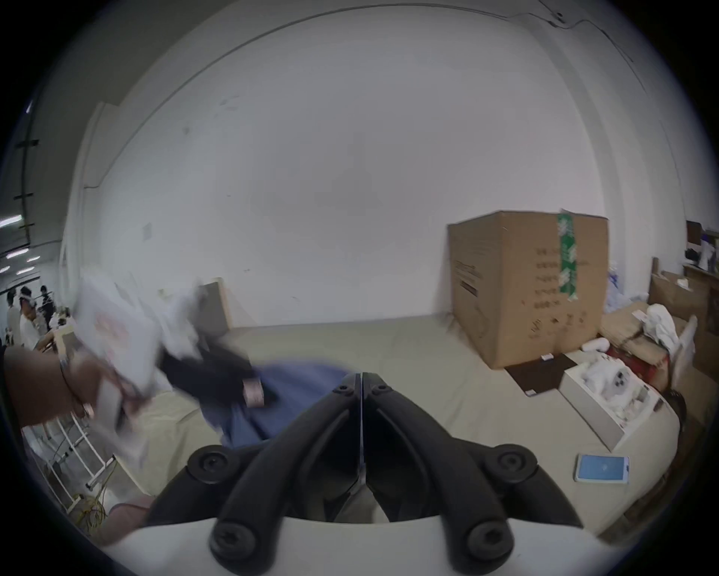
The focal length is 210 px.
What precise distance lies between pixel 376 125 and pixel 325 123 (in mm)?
317

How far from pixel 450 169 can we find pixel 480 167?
0.629ft

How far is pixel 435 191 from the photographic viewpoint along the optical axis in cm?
103.7

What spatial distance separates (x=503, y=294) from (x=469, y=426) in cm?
37.1

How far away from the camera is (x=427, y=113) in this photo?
0.929 metres

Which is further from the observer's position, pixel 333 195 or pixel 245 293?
pixel 245 293

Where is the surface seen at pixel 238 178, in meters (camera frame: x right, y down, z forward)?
(-0.827, -0.748, 1.176)

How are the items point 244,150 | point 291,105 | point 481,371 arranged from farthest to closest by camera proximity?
point 244,150, point 291,105, point 481,371

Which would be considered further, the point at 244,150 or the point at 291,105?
the point at 244,150

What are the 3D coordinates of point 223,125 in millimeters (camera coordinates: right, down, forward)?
(-1063, -1265, 1104)

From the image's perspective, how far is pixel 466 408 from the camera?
1.458 feet

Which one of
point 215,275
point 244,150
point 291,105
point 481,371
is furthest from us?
point 215,275

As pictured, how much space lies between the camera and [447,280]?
3.710 ft

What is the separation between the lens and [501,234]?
1.611ft

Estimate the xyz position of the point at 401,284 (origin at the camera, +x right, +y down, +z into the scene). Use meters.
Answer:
(0.236, -0.020, 1.173)

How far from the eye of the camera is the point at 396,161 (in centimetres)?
103.0

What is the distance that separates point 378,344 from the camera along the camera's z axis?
0.894m

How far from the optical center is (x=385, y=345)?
2.879 feet

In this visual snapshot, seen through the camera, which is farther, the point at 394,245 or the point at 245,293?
the point at 245,293

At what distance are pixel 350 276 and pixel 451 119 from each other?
1.136 meters

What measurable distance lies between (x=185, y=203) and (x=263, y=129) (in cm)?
88.8

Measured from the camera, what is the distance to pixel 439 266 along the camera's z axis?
44.18 inches

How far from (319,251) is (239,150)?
0.973m
